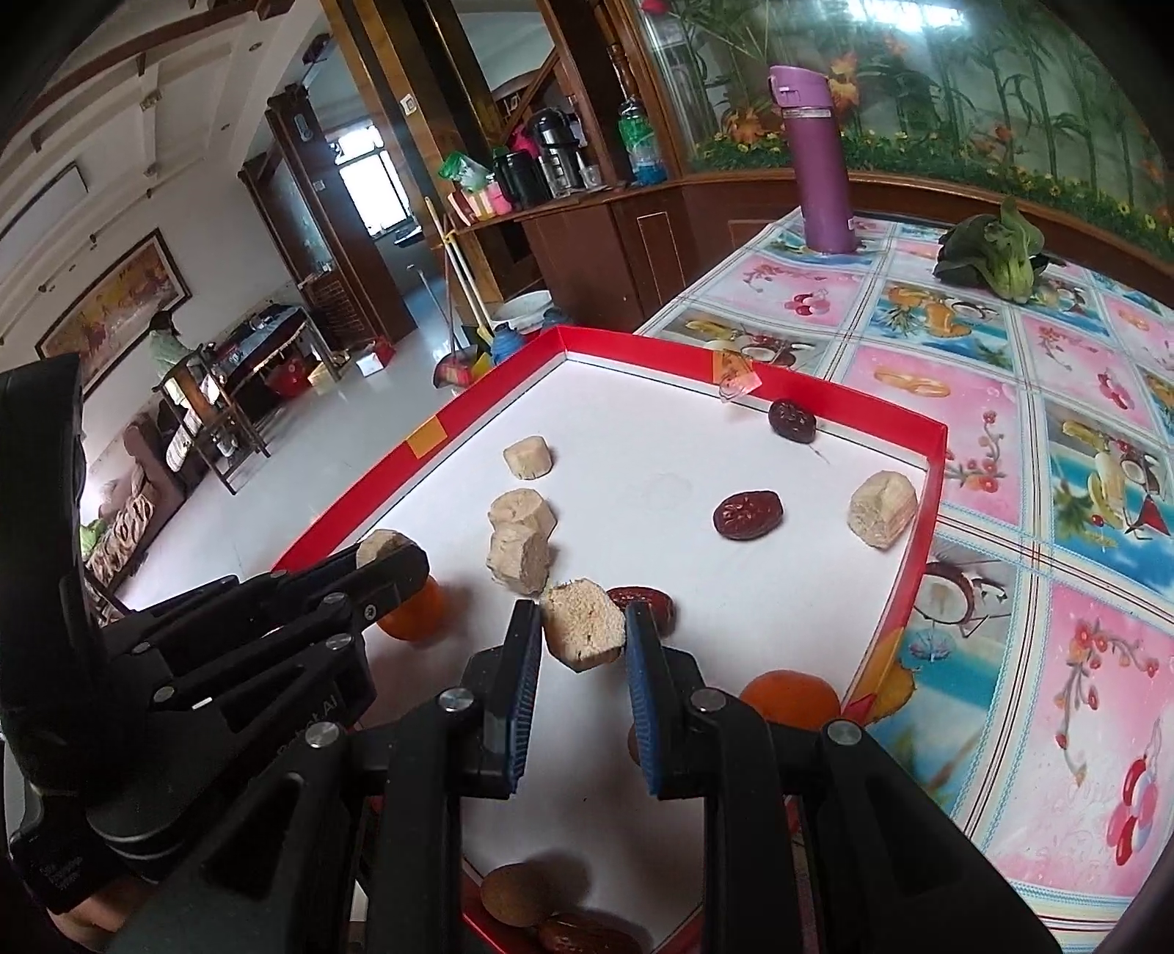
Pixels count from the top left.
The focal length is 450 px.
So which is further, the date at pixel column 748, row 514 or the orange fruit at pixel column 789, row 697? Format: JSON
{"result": "date"}

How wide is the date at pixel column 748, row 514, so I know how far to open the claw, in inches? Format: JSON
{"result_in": 0.8}

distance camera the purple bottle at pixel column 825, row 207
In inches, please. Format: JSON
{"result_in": 14.2}

